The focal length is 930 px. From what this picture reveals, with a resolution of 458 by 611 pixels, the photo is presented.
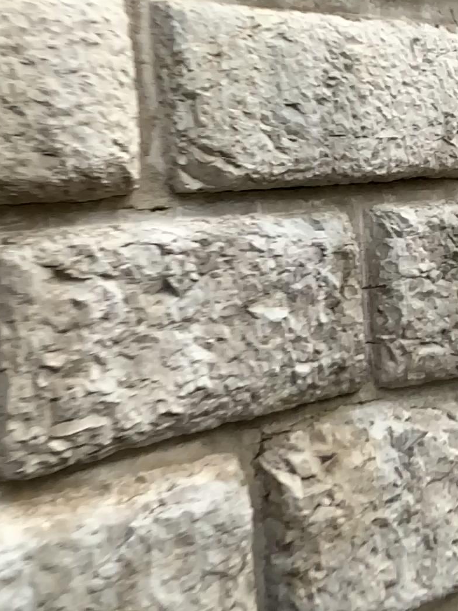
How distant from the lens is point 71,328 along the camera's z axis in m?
1.55

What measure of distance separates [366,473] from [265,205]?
1.91ft

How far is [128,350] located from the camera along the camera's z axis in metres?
1.61

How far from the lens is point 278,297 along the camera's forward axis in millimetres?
1779

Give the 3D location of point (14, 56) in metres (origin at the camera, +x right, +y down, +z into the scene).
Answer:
(-0.35, -0.40, 1.48)

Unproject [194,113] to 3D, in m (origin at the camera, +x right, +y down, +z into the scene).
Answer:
(-0.06, -0.36, 1.71)

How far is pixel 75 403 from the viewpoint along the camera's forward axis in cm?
156

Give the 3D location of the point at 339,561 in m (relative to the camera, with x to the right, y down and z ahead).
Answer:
(0.22, 0.50, 1.89)

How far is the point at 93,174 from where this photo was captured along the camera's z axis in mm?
1568

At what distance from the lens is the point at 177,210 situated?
5.71ft

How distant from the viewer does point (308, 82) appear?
1819mm

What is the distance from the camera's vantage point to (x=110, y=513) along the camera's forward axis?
163 centimetres

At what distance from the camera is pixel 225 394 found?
1.73 meters
